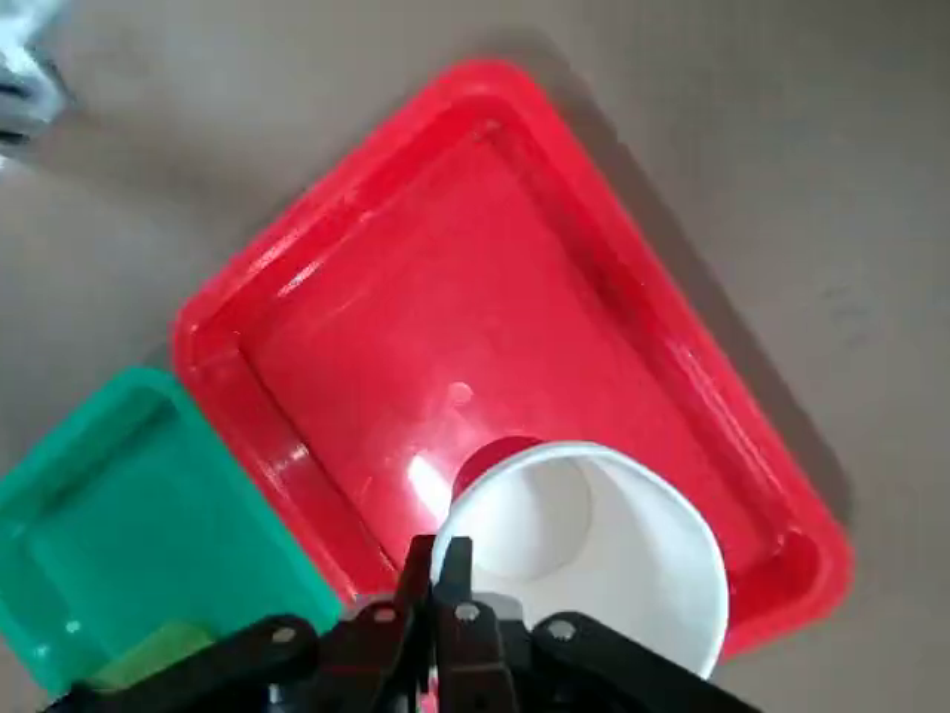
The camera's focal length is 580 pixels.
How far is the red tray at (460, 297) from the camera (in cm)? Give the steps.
Actual size ≈ 23.1 cm
Opposite edges: (319, 565), (687, 306)
Apparent size = √((687 - 319)² + (565 - 306)²) = 450 px
Distance from the camera = focal length × actual size / apparent size = 580 × 23.1 / 450 = 29.8 cm
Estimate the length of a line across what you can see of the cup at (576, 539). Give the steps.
Actual size ≈ 7.3 cm
Opposite edges: (451, 504), (726, 581)
Apparent size = √((726 - 451)² + (581 - 504)²) = 286 px
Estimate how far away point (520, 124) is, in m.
0.268
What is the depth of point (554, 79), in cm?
28.3
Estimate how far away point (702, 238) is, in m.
0.284
